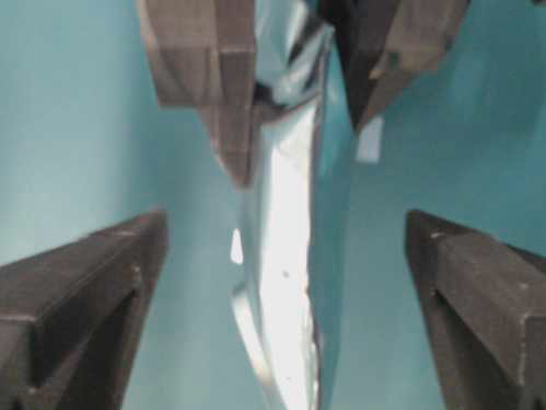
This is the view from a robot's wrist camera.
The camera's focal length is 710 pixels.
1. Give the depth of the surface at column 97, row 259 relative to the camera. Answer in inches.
Approximately 4.7 inches.
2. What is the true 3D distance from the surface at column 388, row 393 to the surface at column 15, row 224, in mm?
Looks like 181 millimeters.
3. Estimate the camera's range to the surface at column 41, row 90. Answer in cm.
I'd estimate 27.8 centimeters.
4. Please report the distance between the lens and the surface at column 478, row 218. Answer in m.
I'd estimate 0.306 meters.
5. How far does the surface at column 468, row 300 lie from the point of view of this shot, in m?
About 0.110 meters from the camera.
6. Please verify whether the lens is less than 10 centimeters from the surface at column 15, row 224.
no
